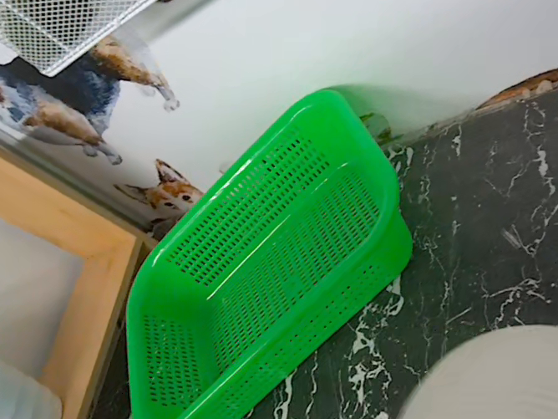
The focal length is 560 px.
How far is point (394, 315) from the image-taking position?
0.571 meters

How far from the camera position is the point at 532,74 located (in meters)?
0.595

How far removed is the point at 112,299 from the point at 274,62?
0.405m

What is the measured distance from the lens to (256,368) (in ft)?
1.931

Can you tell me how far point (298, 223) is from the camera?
29.60 inches

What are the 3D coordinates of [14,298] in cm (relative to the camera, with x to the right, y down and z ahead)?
(-39.3, 12.8, 91.8)

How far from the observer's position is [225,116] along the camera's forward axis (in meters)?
0.784

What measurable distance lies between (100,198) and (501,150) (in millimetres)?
730

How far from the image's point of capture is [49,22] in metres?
0.513

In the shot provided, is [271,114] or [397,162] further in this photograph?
[271,114]

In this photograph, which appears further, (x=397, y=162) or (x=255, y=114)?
(x=255, y=114)

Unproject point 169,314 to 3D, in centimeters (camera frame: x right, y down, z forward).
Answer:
(-13.8, 13.0, 76.8)

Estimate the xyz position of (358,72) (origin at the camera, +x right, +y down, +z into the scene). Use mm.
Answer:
(98, -150, 660)

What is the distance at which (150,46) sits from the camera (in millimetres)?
713

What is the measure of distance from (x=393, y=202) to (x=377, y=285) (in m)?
0.107

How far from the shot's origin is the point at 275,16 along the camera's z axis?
2.058 feet

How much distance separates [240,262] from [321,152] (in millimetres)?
184

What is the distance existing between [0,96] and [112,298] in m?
0.310

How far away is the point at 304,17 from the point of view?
2.024 feet

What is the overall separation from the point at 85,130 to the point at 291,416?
518 millimetres
